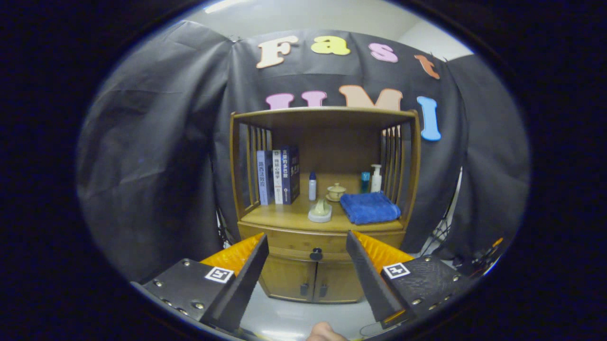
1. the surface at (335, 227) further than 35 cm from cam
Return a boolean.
True
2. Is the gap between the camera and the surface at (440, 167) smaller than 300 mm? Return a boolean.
False
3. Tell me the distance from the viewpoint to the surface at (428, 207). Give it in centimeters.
I'd say 72.1 cm.
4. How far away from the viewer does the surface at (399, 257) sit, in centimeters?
It's about 8.3 cm away.
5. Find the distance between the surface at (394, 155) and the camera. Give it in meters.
The surface at (394, 155) sits about 0.565 m away.
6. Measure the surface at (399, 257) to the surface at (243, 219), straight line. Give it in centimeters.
~49.3 cm
